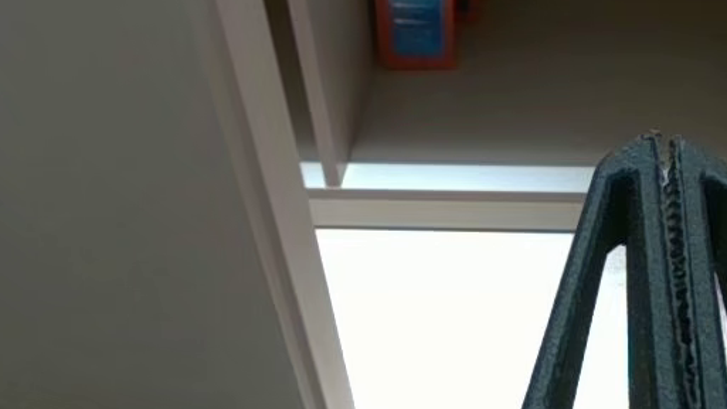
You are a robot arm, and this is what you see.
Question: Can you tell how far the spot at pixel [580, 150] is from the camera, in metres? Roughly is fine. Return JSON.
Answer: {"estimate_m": 1.15}

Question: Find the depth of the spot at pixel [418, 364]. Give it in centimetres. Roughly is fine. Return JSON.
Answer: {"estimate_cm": 101}

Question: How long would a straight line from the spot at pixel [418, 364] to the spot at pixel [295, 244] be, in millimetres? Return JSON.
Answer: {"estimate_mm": 372}

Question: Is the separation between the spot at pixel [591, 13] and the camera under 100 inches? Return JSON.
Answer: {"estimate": true}

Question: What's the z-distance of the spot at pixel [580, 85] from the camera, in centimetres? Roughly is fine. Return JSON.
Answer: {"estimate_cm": 124}

